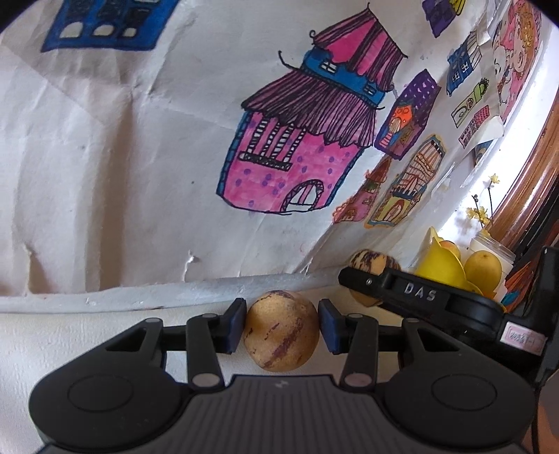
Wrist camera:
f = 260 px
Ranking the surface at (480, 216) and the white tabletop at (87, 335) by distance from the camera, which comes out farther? surface at (480, 216)
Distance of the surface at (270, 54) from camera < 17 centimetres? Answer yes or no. yes
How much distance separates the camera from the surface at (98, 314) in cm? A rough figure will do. 10
